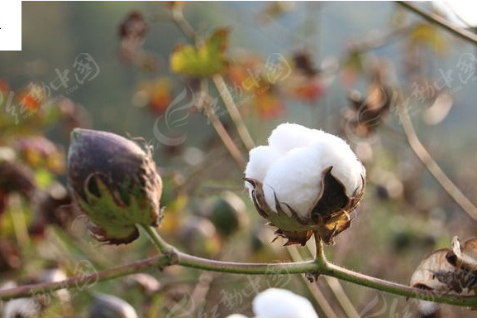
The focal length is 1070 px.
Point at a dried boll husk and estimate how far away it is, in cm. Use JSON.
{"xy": [113, 185], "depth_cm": 37.8}
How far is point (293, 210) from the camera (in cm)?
35.1
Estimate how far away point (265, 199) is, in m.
0.353
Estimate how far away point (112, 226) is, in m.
0.385
